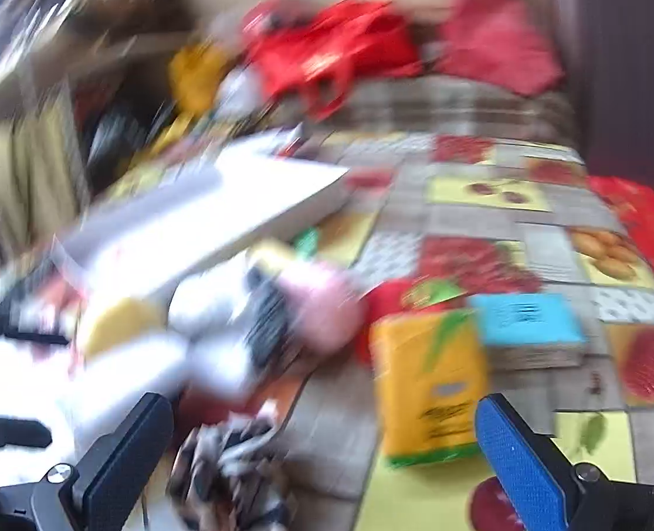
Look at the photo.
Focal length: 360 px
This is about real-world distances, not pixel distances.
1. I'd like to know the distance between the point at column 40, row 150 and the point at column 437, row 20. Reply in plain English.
That's roughly 134.5 cm.
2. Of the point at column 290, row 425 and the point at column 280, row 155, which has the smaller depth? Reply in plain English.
That's the point at column 290, row 425.
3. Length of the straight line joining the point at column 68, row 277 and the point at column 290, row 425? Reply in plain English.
Estimated: 34.4 cm.
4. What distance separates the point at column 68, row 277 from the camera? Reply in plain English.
About 35.3 cm from the camera.
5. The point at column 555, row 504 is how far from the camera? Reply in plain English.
5.2 cm from the camera.
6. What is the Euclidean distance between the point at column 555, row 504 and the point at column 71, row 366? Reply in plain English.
Around 31.2 cm, point to point.
